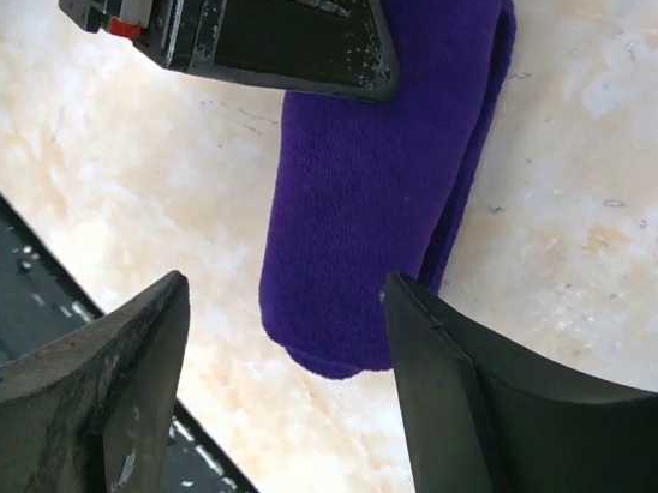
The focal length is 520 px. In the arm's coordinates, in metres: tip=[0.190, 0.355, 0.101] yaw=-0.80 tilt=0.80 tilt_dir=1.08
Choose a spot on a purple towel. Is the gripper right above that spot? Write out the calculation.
Purple towel: at (376, 158)
Spot straight below the gripper: (323, 256)
Offset right in the picture ~ 0.018 m
Offset up in the picture ~ 0.034 m
Picture right, in the arm's axes = (cos(yaw), sin(yaw)) = (cos(-0.80), sin(-0.80)) = (0.697, -0.717)
Picture up, in the arm's axes = (-sin(yaw), cos(yaw)) = (0.717, 0.697)
Move = offset right * picture right + offset up * picture up = 0.018 * (0.697, -0.717) + 0.034 * (0.717, 0.697) = (0.037, 0.011) m
Goal = tip + move = (0.190, 0.355) + (0.037, 0.011) = (0.227, 0.366) m
Length of the move = sqrt(0.037**2 + 0.011**2) = 0.039 m
Lined up (within 0.02 m)? 0.039 >= 0.02, so no
